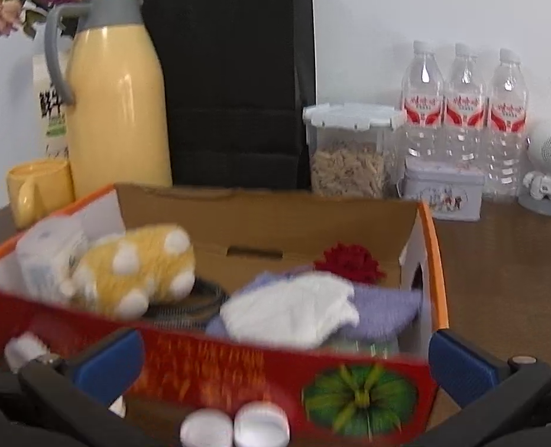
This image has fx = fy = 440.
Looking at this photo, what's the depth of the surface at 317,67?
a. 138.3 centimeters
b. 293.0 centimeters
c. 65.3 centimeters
c

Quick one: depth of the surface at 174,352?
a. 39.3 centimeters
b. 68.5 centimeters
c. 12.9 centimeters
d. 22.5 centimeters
d

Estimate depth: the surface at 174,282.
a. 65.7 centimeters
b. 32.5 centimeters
b

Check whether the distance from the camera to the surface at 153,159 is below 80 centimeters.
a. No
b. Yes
b

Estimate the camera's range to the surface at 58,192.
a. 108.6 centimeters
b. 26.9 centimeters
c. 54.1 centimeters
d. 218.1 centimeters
c

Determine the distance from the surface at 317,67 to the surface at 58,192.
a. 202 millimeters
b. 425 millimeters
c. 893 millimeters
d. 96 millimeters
b

